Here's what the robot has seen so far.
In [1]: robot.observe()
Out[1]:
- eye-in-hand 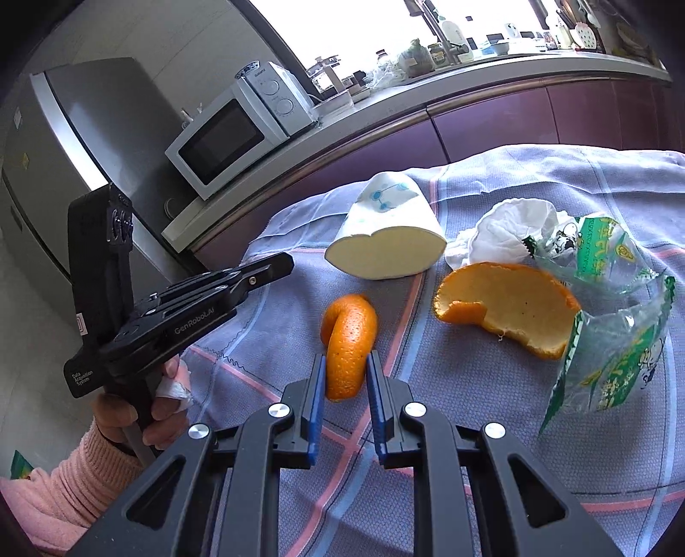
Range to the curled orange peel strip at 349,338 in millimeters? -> 125
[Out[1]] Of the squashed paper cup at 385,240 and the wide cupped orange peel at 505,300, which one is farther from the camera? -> squashed paper cup
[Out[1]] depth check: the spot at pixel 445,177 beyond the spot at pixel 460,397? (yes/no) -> Yes.
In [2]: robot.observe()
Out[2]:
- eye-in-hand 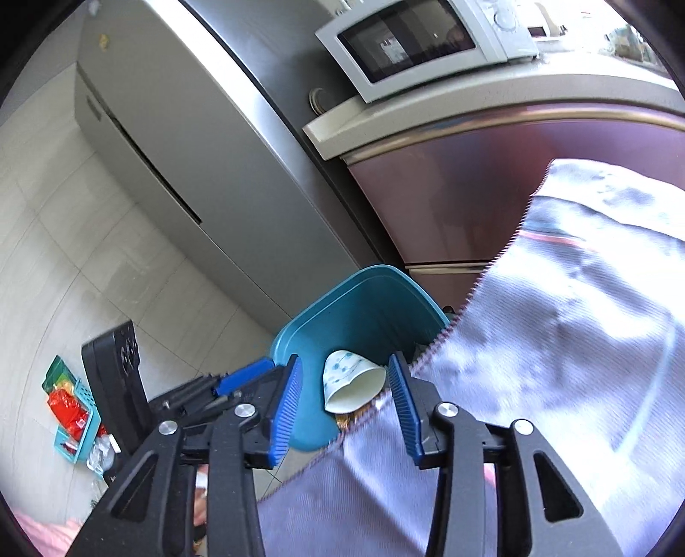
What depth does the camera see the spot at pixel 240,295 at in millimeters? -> 1170
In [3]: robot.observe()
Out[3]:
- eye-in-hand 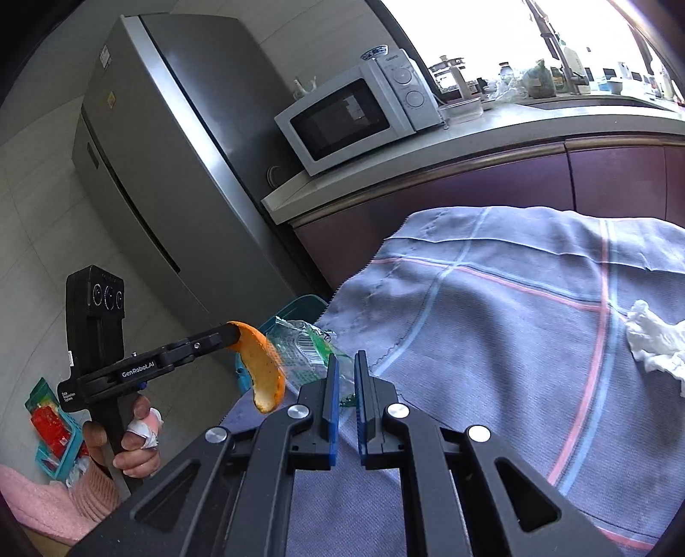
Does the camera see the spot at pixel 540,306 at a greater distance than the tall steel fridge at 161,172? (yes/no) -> No.
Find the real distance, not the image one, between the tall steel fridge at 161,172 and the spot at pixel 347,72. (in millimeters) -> 588
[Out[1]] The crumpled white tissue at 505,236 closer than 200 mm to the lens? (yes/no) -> Yes.
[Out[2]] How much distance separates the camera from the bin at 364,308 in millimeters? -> 356
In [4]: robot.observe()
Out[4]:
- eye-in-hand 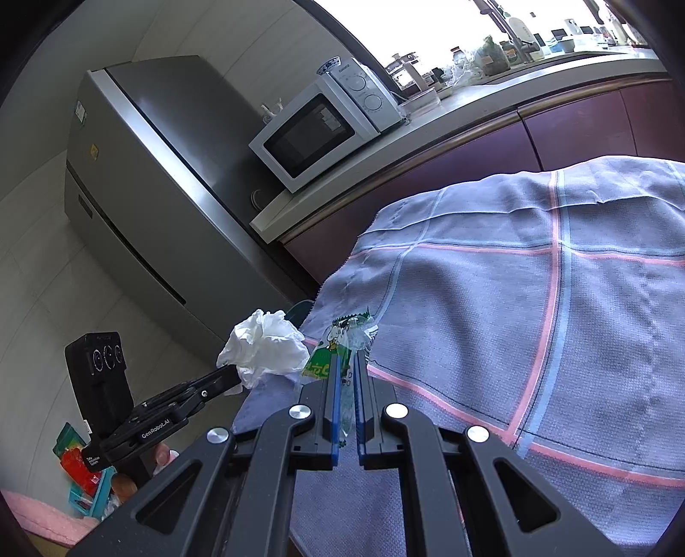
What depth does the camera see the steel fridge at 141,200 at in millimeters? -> 610
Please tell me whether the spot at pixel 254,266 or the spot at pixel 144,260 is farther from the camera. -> spot at pixel 144,260
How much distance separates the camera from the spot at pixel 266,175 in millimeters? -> 856
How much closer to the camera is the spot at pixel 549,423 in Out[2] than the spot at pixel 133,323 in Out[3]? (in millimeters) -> 969
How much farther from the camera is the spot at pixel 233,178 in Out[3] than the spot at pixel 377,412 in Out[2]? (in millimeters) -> 457
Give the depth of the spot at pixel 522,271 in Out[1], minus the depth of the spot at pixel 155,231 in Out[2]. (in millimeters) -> -896
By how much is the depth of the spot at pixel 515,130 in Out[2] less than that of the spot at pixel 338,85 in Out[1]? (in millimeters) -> 405
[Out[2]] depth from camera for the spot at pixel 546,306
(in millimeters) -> 115
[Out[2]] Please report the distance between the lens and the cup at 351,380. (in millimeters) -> 305
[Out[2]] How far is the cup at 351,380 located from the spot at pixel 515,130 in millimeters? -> 428
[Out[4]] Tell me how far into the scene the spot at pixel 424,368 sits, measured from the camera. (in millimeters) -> 178
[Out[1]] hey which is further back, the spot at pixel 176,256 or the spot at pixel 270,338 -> spot at pixel 176,256
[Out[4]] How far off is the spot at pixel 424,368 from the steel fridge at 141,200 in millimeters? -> 897
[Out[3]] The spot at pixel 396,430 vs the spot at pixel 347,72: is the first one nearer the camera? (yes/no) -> Yes.
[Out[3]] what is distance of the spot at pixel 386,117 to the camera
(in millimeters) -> 571
